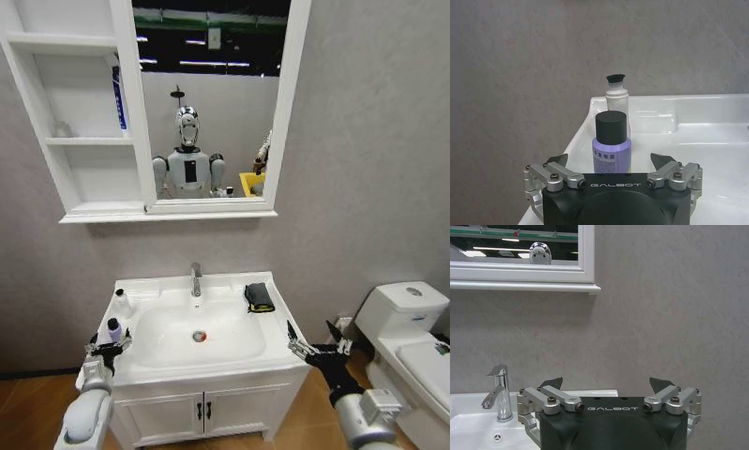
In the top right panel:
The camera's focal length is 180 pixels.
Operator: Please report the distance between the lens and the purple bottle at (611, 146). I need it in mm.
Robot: 186 millimeters.
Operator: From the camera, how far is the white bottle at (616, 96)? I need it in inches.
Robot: 11.7 inches.
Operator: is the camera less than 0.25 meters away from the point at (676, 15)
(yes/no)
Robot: No.
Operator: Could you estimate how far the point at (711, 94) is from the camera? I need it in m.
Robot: 0.443 meters.
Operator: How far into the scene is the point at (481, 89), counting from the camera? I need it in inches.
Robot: 21.0 inches.
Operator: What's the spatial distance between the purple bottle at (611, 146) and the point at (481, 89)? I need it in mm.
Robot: 515 millimeters.
